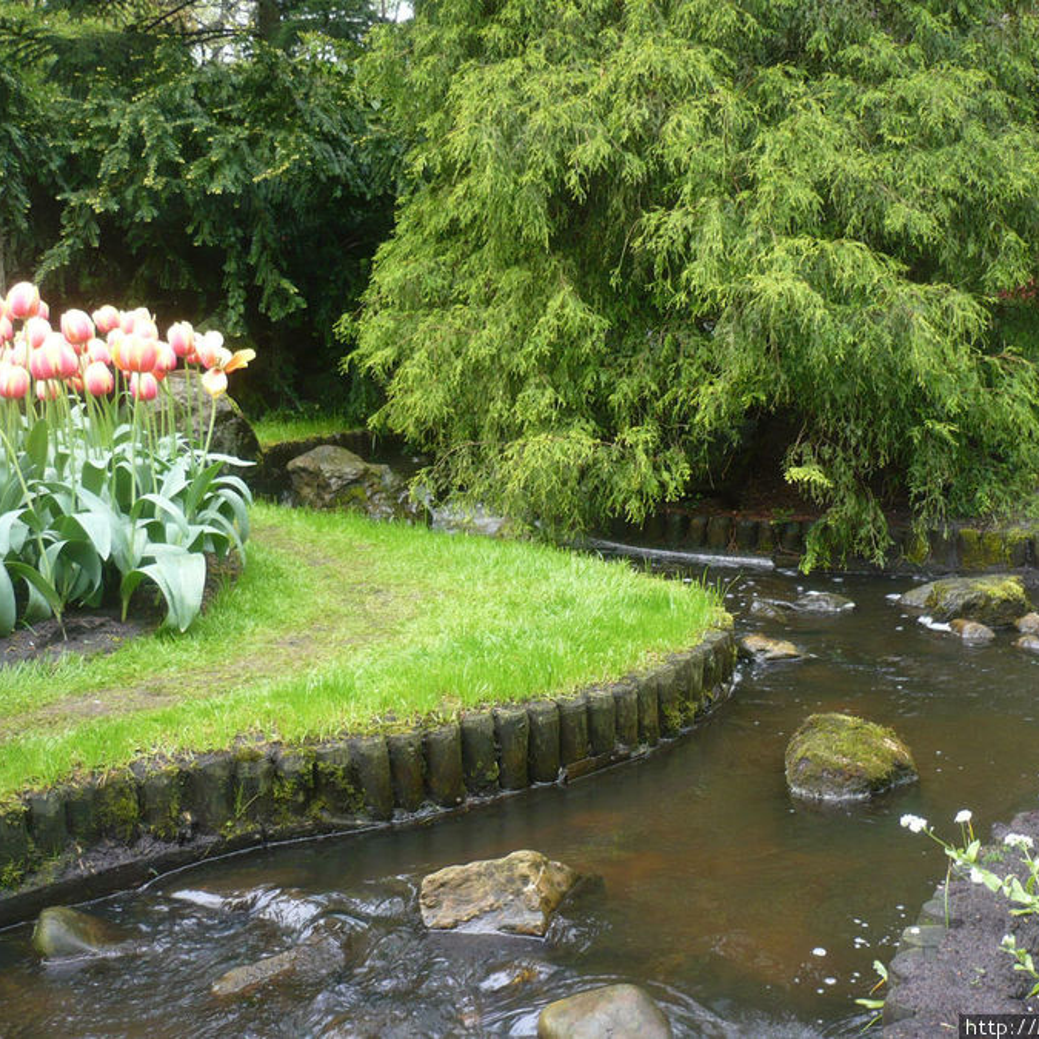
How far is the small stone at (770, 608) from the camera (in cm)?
714.8
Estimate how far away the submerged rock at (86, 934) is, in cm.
341.4
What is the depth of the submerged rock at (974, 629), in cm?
652.7
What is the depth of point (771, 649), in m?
6.29
